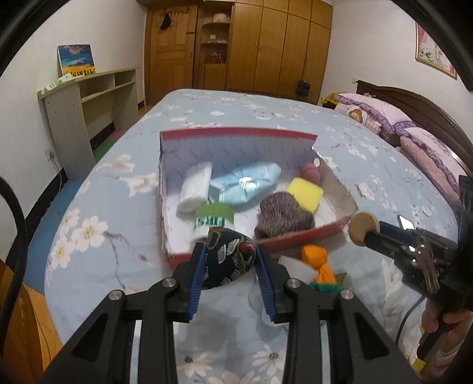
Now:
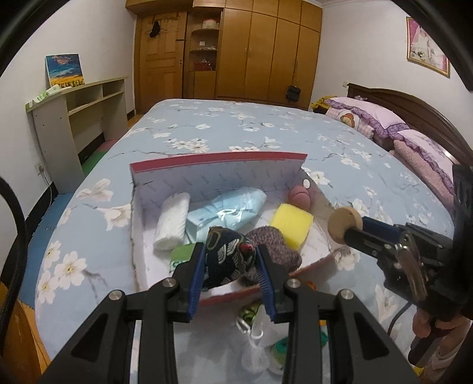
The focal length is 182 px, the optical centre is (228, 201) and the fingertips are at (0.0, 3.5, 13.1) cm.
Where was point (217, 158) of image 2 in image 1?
[238, 132]
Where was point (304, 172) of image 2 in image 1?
[315, 152]
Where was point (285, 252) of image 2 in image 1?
[301, 211]
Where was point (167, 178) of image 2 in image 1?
[192, 147]
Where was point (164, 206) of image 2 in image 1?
[188, 174]
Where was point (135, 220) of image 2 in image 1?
[162, 183]
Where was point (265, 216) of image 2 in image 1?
[280, 187]
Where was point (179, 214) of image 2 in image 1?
[203, 179]
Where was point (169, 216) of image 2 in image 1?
[193, 181]
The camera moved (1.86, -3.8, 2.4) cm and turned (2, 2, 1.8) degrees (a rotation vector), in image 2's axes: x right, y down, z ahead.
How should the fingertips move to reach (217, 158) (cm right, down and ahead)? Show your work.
Same point in image 1: (238, 132)
Lens distortion: too large to triangulate
Depth ~ 24.1 cm
Right of the camera ~ -1.5 cm
Down from the camera ~ -5.9 cm
Offset = (right, down, depth) - fingertips = (-1.5, -5.9, 24.1) - (0.0, 3.5, 13.1) = (-1.5, -9.4, 11.0) cm
Between the fingers? no
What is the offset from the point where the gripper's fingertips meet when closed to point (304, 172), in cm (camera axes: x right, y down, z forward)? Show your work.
Same point in image 1: (315, 152)
Lens distortion: too large to triangulate
Depth ~ 29.8 cm
Right of the camera ~ 13.4 cm
Down from the camera ~ -5.1 cm
Offset = (right, down, depth) - fingertips = (13.4, -5.1, 29.8) - (0.0, 3.5, 13.1) = (13.4, -8.6, 16.7) cm
Between the fingers? no
